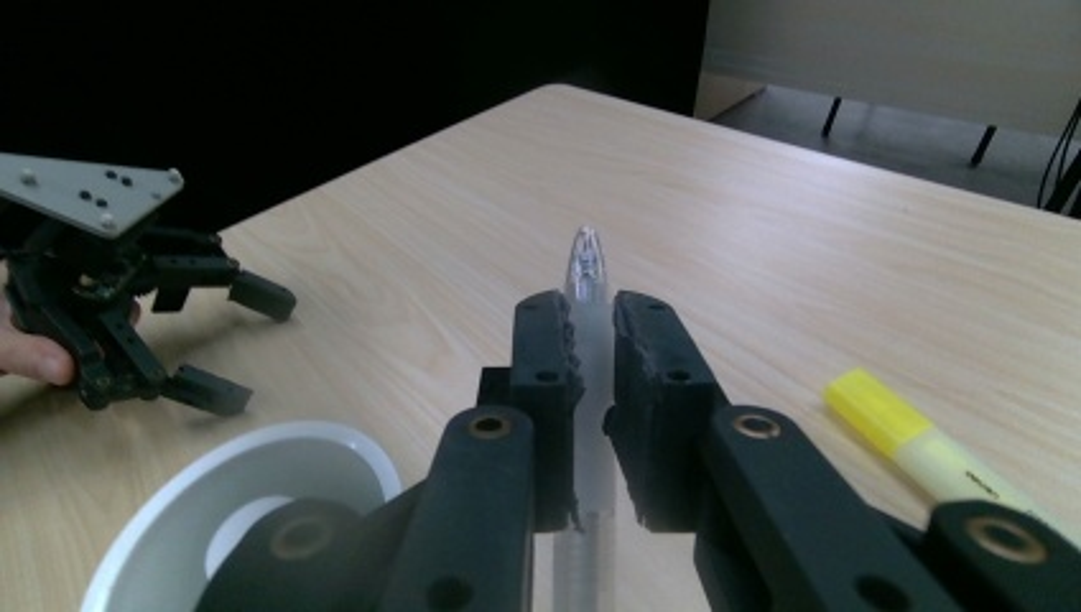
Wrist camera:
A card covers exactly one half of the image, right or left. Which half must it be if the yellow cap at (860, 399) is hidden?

Right.

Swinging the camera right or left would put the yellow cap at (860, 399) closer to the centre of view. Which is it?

Right.

